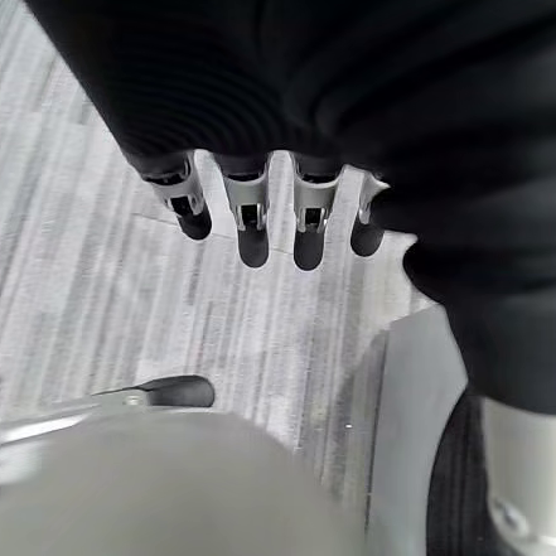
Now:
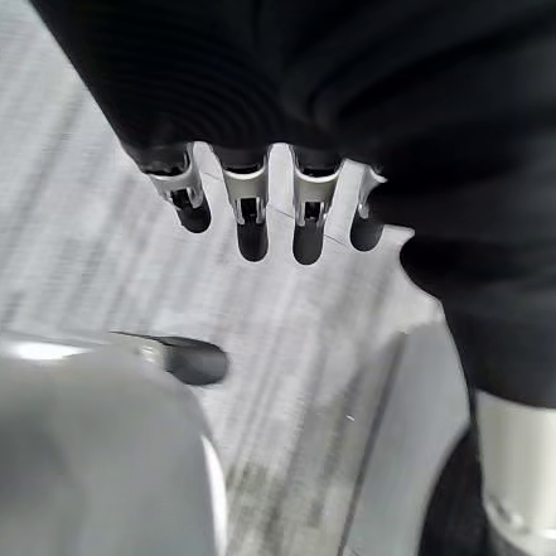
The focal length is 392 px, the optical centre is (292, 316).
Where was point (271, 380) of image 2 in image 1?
[261, 407]
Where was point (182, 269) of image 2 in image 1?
[151, 319]
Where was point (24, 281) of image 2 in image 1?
[2, 364]
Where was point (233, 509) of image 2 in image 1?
hidden
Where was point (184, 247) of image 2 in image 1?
[150, 298]
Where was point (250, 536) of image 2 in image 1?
out of view
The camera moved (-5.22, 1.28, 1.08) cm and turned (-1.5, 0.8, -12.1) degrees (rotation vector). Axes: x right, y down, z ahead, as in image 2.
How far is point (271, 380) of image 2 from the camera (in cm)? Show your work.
In image 1: (261, 407)
Lens distortion: small
With the camera's turn undone = (261, 407) rotated by (1.5, -0.8, 12.1) degrees = (238, 387)
Shift in x = 238 − 271 = -33 px
Pixels from centre = 238 − 292 = -54 px
Depth = (focal length × move right − pixels from centre × move ahead) / shift = (392 × (-5.22) − (-54) × 1.08) / (-33) = (-2046.24 − (-58.32)) / (-33) = -1987.92 / (-33) = 60.2 cm
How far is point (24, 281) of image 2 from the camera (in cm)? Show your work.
In image 1: (2, 364)
Lens distortion: small
With the camera's turn undone = (2, 364) rotated by (1.5, -0.8, 12.1) degrees = (-9, 291)
Shift in x = -9 − 24 = -33 px
Pixels from centre = -9 − 292 = -301 px
Depth = (focal length × move right − pixels from centre × move ahead) / shift = (392 × (-5.22) − (-301) × 1.08) / (-33) = (-2046.24 − (-325.08)) / (-33) = -1721.16 / (-33) = 52.2 cm
